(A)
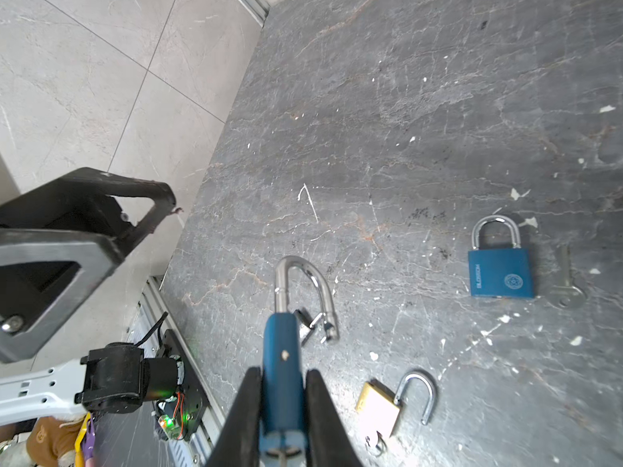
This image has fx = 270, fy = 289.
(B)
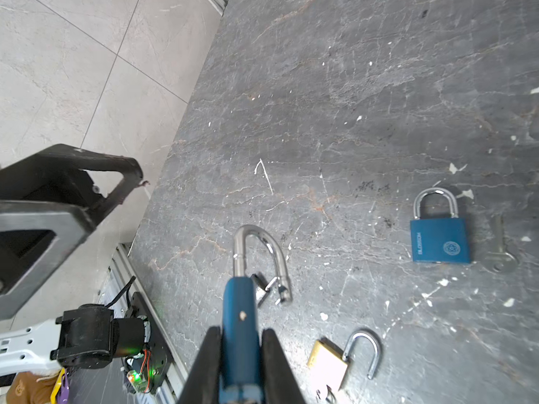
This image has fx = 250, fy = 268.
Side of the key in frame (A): right.
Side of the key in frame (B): right.
